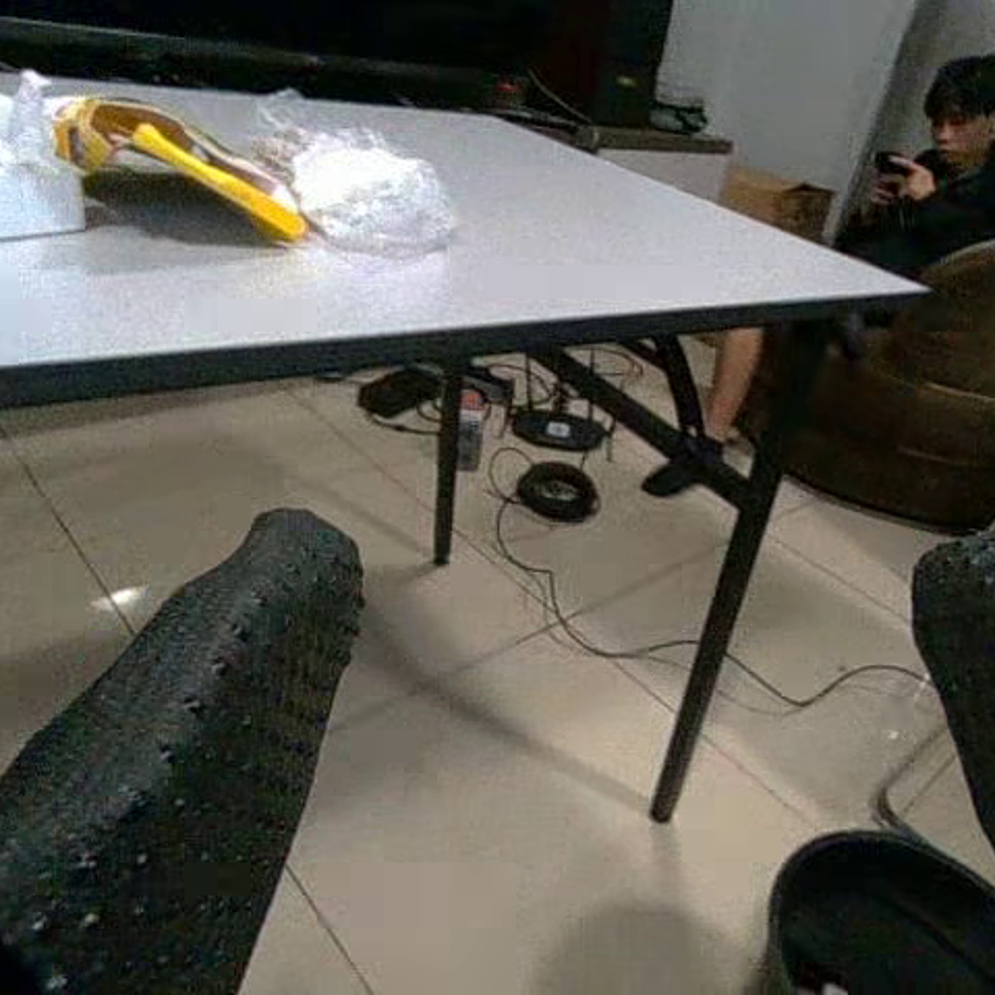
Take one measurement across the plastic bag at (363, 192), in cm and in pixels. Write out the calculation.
Actual span ≈ 14.2 cm
Edge pixels: (259, 141), (450, 236)
Span in pixels = sqrt((450 - 259)^2 + (236 - 141)^2) = 213 px
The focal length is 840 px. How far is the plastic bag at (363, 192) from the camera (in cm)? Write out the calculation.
Distance = focal length * actual span / span in pixels = 840 * 14.2 / 213 = 56.0 cm
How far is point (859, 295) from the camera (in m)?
0.69
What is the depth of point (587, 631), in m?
1.32
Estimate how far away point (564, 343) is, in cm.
50.3
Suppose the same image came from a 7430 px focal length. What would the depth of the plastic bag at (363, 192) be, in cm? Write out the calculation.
Distance = focal length * actual span / span in pixels = 7430 * 14.2 / 213 = 495.3 cm
